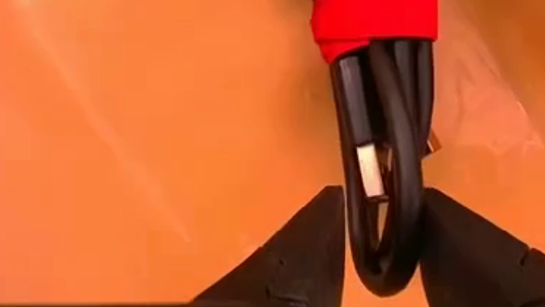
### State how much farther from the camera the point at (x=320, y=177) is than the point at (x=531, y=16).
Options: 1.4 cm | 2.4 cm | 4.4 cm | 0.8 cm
2.4 cm

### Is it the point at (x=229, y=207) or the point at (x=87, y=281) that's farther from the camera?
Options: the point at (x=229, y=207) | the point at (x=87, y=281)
the point at (x=229, y=207)

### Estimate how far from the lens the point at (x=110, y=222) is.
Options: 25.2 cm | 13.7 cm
13.7 cm

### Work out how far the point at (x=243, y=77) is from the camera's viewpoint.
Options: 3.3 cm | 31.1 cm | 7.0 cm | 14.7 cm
14.7 cm

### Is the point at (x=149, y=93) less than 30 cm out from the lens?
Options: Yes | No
Yes

